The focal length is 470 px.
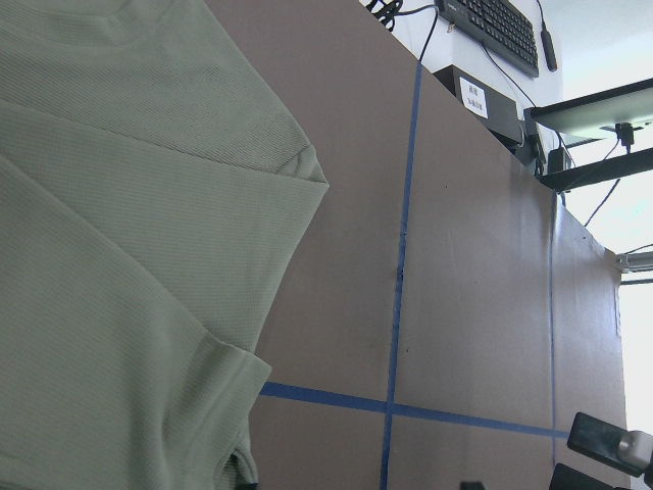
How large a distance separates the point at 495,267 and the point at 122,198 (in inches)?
19.63

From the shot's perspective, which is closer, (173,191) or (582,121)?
(173,191)

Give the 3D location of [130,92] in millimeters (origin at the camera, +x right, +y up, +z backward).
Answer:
(-125, 99, -302)

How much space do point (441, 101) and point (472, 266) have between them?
21.2 centimetres

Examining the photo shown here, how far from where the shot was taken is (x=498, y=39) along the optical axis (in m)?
0.992

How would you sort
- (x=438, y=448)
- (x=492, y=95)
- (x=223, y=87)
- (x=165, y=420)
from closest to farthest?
(x=165, y=420) → (x=223, y=87) → (x=438, y=448) → (x=492, y=95)

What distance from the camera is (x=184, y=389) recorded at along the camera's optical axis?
0.969ft

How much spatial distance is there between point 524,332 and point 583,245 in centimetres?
34.6

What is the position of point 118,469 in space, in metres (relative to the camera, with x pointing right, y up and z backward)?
(-0.115, -0.122, -0.261)

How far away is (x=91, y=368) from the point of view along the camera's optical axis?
0.260m

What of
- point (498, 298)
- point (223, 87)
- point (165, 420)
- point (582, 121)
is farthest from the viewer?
point (582, 121)

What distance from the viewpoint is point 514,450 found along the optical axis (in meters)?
0.606

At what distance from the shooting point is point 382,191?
19.01 inches

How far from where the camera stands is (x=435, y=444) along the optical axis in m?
0.486

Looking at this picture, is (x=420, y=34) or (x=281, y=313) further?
(x=420, y=34)

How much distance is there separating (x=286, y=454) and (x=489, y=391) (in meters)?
0.324

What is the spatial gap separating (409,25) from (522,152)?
35.4cm

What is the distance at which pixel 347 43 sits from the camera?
18.71 inches

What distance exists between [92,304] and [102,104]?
0.121 metres

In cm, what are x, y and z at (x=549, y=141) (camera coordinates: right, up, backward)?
(52.7, 25.2, -112.5)

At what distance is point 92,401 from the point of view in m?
0.258

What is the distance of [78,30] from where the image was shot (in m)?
0.283

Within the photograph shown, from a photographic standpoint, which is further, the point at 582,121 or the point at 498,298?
the point at 582,121
